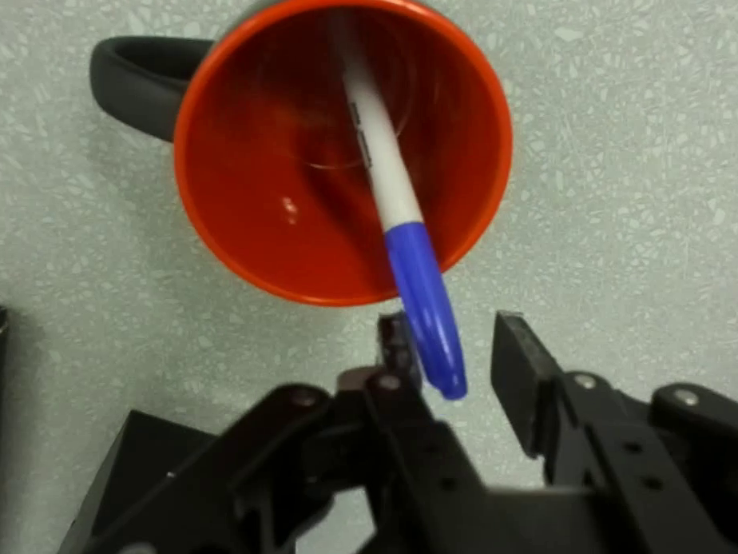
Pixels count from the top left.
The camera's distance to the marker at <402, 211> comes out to 16.0 centimetres.
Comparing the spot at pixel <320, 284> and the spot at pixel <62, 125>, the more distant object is the spot at pixel <62, 125>.
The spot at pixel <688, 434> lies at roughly 11.6 centimetres from the camera.
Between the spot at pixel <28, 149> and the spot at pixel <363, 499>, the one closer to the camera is the spot at pixel <28, 149>.
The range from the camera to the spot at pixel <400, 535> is 8.6 centimetres.
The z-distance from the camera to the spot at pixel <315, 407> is 11.6 centimetres.
